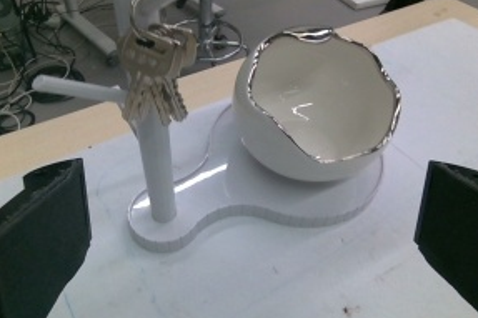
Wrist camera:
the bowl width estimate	0.127 m
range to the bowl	0.352 m
